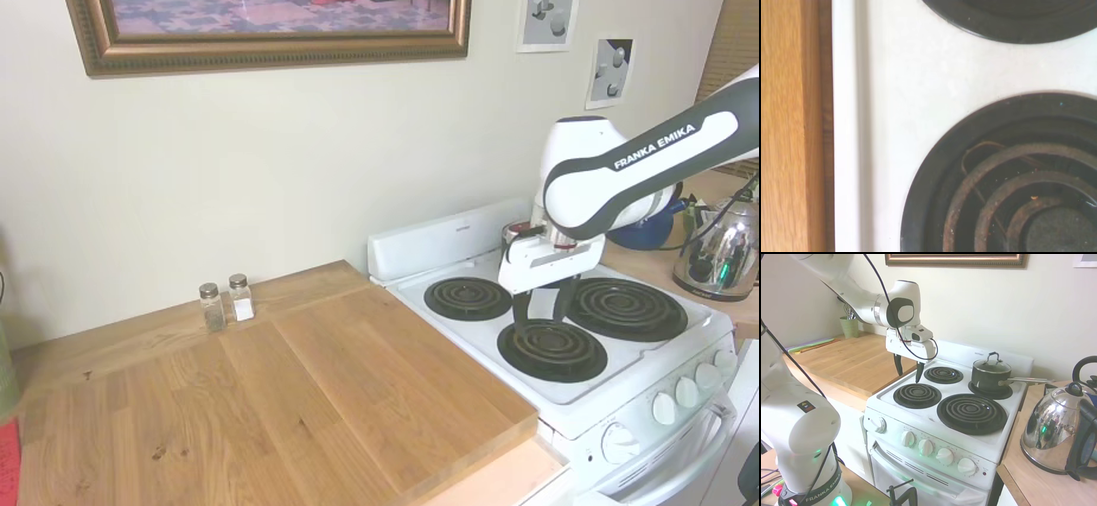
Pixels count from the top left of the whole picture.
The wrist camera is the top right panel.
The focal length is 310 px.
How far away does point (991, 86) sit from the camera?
21.4cm

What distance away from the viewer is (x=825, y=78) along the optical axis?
9.07 inches

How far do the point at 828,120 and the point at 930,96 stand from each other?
0.253 feet

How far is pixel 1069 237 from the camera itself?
20.1 cm

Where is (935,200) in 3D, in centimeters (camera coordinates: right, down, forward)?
(0.1, 4.8, 20.9)

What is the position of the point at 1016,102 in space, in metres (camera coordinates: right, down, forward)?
(0.054, -0.017, 0.207)

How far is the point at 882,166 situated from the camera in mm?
219

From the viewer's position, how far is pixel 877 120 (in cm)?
21.9

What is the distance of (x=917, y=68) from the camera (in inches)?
8.59

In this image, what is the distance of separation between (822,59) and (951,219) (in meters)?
0.146

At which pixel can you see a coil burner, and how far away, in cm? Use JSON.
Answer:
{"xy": [1013, 194], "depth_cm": 20.4}

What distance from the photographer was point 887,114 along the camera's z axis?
21.9 centimetres

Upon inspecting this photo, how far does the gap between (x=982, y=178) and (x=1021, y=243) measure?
0.047 m

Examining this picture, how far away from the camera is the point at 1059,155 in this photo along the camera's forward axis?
8.04 inches

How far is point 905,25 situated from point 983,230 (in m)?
0.147
